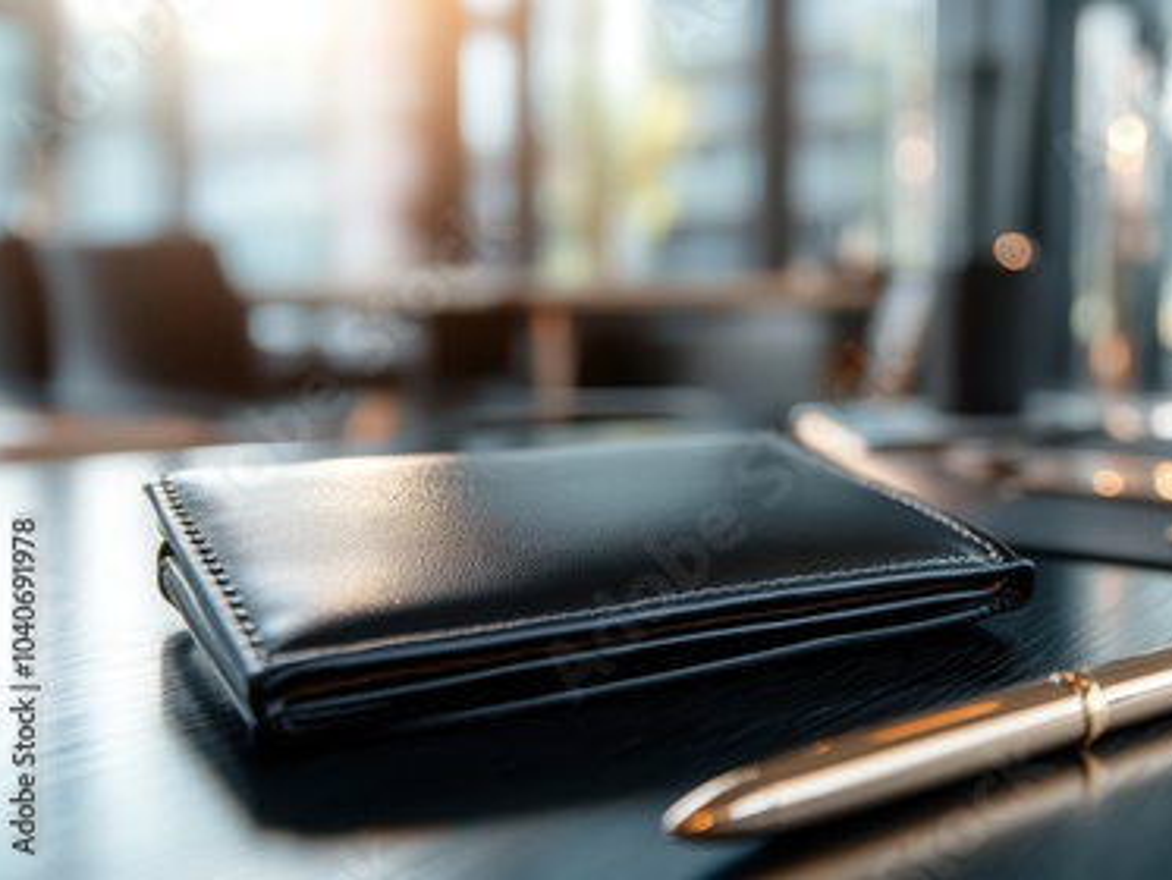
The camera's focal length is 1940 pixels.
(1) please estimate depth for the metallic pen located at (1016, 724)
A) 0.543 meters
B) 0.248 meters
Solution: B
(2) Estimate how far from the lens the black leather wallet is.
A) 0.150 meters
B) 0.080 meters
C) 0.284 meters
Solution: C
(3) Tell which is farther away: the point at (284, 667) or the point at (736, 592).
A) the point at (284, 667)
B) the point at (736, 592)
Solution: B
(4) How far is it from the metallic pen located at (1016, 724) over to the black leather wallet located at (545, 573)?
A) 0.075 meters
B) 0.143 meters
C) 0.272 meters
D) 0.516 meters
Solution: A
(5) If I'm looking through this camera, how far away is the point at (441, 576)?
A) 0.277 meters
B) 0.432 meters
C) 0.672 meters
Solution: A
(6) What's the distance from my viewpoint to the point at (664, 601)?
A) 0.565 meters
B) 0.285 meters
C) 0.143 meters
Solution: B
